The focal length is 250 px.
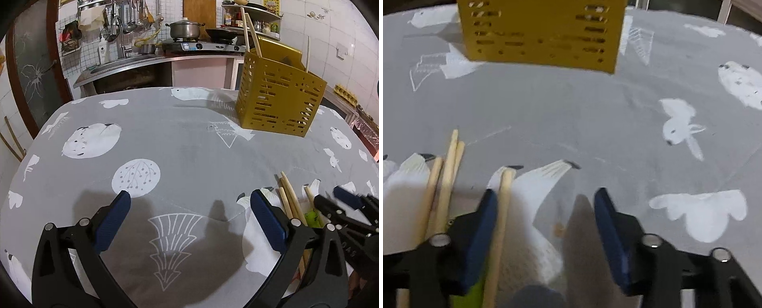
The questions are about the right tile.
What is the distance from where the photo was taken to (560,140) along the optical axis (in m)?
0.17

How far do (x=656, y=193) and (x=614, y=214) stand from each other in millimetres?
64

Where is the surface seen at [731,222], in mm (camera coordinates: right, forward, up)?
(109, 139, -49)

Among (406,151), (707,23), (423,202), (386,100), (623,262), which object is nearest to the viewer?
(623,262)

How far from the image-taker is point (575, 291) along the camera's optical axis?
0.11 meters

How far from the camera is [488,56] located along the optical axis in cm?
22.3

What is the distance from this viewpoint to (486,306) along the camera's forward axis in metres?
0.10

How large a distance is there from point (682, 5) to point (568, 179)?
4.384 feet

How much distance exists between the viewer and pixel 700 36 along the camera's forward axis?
299 millimetres

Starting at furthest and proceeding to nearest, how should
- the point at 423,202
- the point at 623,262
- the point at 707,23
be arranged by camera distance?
the point at 707,23 → the point at 423,202 → the point at 623,262

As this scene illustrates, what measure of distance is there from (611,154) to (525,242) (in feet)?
0.27

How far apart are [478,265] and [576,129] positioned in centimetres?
12.0

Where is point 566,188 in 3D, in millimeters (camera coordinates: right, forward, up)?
(-4, 148, -21)

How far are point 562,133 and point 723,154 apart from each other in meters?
0.13

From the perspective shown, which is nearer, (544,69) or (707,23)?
(544,69)

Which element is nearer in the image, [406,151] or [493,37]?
[406,151]

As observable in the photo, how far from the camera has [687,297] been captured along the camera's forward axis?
0.363ft

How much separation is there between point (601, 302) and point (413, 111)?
0.20 meters

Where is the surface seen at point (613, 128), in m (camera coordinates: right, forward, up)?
(0.030, 0.181, 0.019)

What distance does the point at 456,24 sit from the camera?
26.6cm

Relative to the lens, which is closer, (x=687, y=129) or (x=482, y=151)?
(x=482, y=151)

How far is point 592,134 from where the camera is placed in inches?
6.92

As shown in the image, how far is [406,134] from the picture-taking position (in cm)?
16.0
